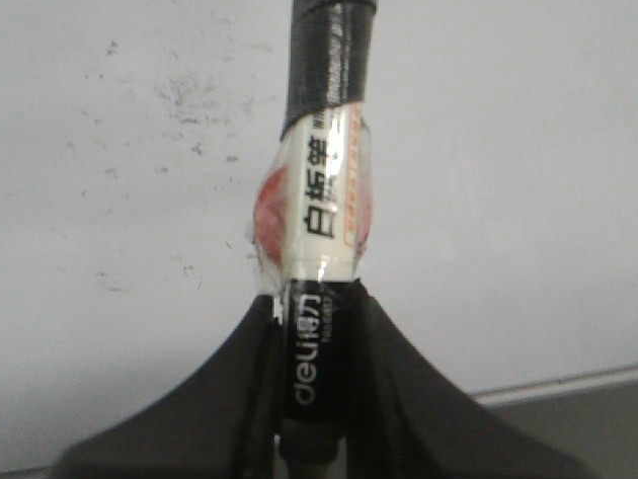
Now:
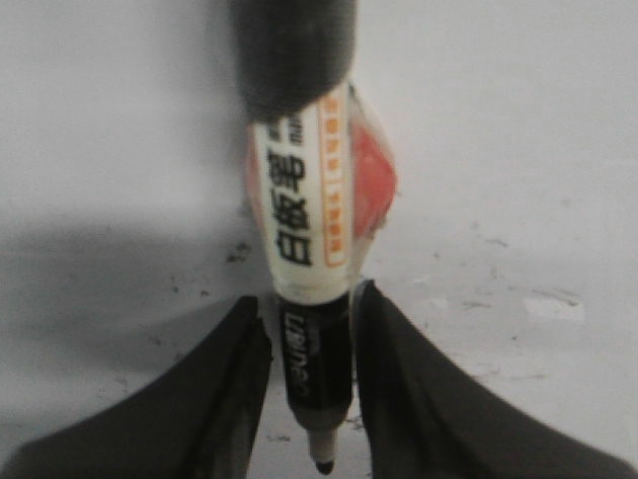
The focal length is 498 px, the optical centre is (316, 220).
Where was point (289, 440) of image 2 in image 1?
[167, 170]
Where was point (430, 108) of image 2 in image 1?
out of view
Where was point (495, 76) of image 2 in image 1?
out of view
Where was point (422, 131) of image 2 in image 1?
out of view
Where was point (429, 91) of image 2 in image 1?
out of view
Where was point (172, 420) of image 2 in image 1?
on the gripper
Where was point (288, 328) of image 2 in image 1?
moved
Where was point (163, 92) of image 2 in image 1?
out of view
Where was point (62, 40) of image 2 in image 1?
out of view
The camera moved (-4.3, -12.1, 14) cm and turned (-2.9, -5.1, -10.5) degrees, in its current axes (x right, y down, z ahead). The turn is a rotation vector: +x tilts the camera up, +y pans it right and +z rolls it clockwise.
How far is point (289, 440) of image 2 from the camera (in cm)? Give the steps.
Match in image 1: (167, 170)
Lens distortion: small
Corrected for the turn = (167, 170) rotated by (2.9, 5.1, 10.5) degrees = (227, 124)
Disparity in y = 124 − 440 = -316 px
Pixels from centre = 124 − 220 = -96 px
Depth = (focal length × move down − pixels from centre × move ahead) / disparity = (498 × (-12.1) − (-96) × 14) / (-316) = (-6025.8 − (-1344)) / (-316) = -4681.8 / (-316) = 14.8 cm
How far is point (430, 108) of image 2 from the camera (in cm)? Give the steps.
Match in image 1: out of view, so can't triangulate
Depth by eye ≈ 9.5 cm
